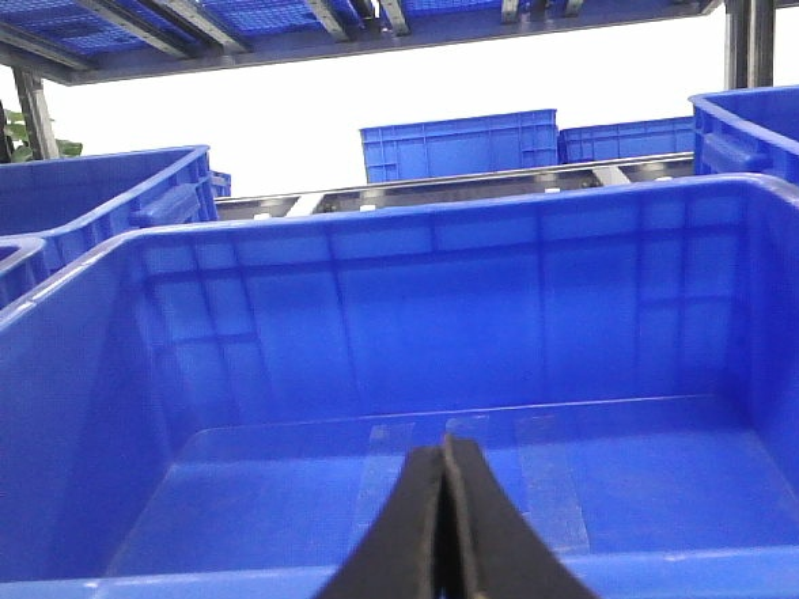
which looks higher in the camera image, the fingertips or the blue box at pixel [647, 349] the blue box at pixel [647, 349]
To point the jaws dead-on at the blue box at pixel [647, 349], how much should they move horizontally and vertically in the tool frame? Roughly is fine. 15 centimeters to the right; 12 centimeters down
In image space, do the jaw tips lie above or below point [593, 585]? above
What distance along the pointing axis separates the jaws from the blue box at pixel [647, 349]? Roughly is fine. ~33 centimeters
